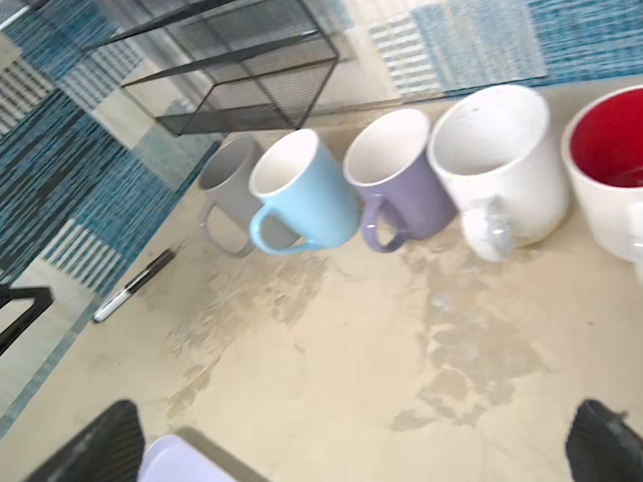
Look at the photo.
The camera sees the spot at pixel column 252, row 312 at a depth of 50.8 cm.
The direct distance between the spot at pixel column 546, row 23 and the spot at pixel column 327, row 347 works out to 36.7 cm.
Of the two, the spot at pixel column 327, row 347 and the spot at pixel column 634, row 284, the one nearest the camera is the spot at pixel column 634, row 284.
